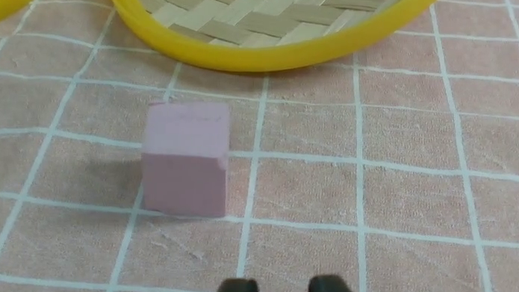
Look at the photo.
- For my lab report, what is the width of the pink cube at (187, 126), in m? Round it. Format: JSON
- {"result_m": 0.03}
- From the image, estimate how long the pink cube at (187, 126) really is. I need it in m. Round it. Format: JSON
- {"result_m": 0.05}
